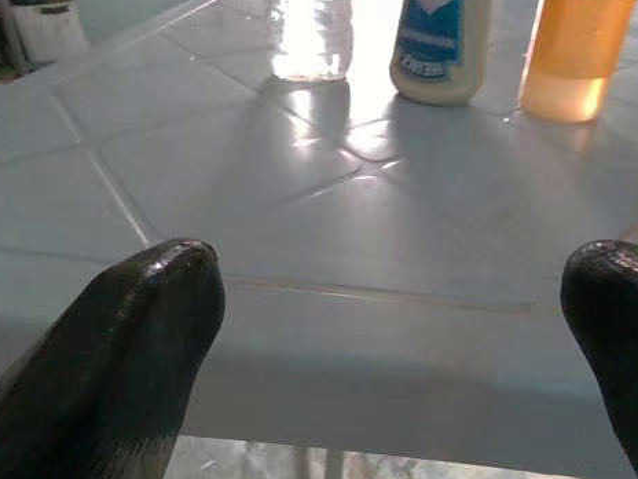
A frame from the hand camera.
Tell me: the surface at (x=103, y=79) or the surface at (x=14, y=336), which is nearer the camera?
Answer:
The nearer one is the surface at (x=14, y=336).
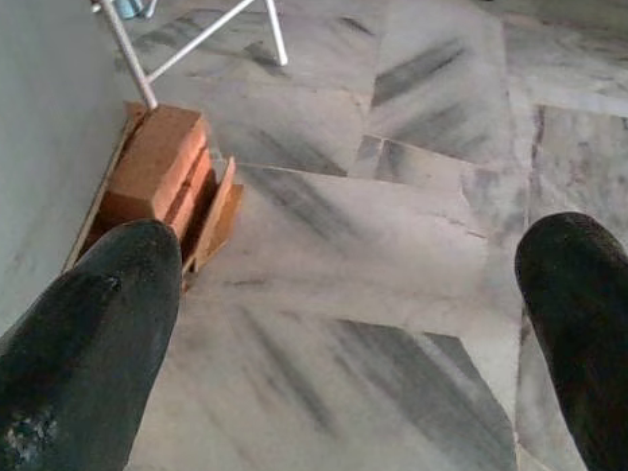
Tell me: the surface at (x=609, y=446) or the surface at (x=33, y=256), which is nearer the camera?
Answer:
The nearer one is the surface at (x=609, y=446).
